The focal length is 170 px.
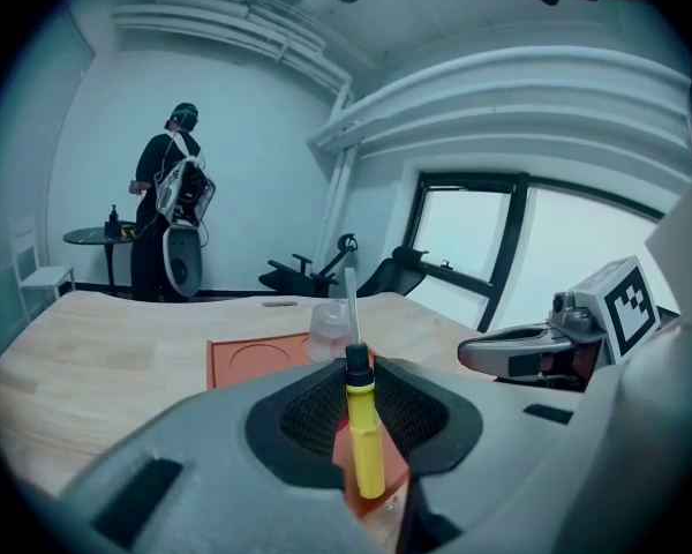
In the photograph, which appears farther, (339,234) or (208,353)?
(339,234)

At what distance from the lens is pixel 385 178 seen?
1498mm

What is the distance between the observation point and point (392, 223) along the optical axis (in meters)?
1.461

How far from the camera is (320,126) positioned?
5.633 feet

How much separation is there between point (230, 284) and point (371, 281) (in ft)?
5.129

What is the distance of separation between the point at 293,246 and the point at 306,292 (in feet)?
2.760

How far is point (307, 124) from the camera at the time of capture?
1.633 m

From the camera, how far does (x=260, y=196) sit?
5.497 ft

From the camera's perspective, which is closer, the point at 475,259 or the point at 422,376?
the point at 422,376

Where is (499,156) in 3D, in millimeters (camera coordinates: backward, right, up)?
(-762, 1003, 790)

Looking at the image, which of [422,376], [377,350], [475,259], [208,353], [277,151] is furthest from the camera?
[277,151]

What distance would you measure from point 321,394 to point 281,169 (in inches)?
85.16

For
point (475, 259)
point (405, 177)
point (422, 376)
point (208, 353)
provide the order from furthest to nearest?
point (405, 177), point (475, 259), point (208, 353), point (422, 376)

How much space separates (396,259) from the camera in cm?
135.4

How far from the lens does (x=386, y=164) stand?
148.7cm

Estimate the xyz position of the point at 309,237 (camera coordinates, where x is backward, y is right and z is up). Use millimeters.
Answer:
(-2148, -460, 501)

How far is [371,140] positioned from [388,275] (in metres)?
1.373

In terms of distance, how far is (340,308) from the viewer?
9.93 inches

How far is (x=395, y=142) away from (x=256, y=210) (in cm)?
158.3

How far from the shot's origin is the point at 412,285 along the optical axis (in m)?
1.074

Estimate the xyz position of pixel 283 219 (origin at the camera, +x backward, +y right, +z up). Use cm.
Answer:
(-189.8, -72.6, 65.5)

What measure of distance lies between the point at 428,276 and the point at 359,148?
1557 millimetres

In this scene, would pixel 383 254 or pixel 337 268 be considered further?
pixel 337 268
